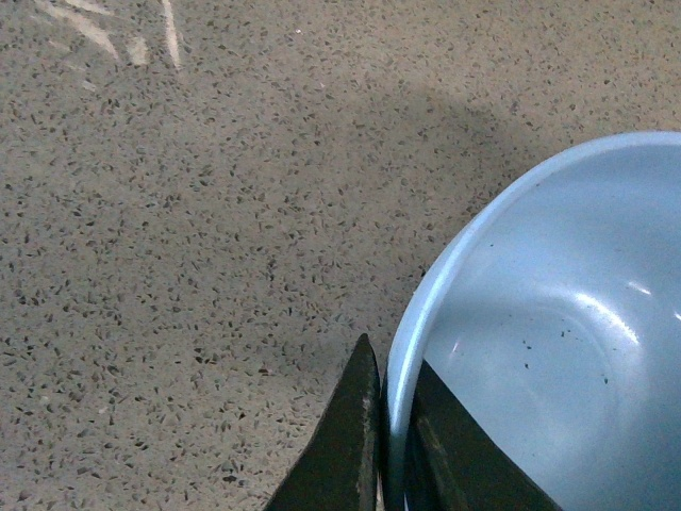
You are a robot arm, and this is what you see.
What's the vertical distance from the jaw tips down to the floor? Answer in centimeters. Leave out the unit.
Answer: 5.7
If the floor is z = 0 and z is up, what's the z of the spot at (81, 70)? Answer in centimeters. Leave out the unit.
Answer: 0.0
